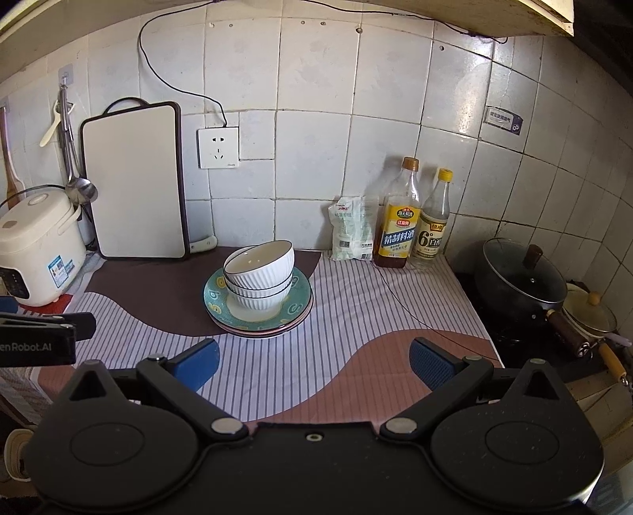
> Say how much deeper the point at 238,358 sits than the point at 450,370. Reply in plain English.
Measured from the camera, the point at 238,358 sits behind the point at 450,370 by 37.3 cm.
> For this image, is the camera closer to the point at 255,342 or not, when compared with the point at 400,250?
Yes.
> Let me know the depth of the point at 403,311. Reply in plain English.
The distance from the camera to the point at 403,311 comes out to 58.1 cm.
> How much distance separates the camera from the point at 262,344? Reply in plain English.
The scene depth at the point at 262,344 is 49.2 cm.
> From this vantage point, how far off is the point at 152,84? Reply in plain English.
The point at 152,84 sits 45.2 cm from the camera.
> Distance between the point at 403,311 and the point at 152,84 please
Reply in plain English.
The point at 403,311 and the point at 152,84 sit about 72.1 cm from each other.
